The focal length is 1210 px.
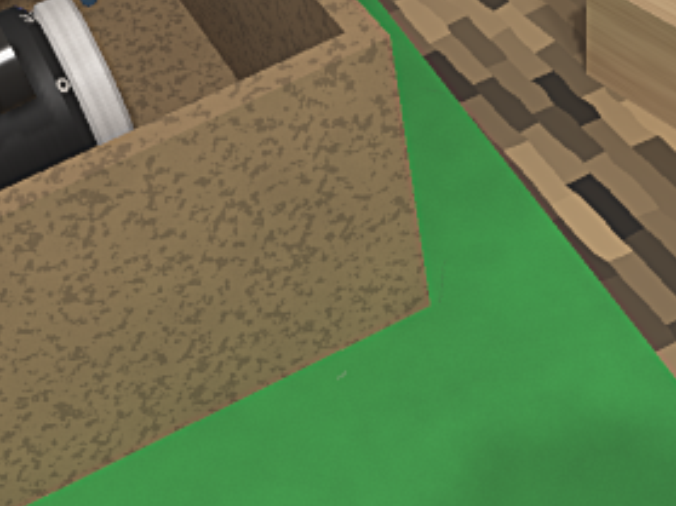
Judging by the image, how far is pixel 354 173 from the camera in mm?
369

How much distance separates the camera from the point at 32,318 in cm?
34.7

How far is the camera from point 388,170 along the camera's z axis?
1.231ft

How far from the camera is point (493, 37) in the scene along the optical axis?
1.712ft

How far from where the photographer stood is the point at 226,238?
0.362m

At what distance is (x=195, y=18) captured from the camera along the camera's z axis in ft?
1.807
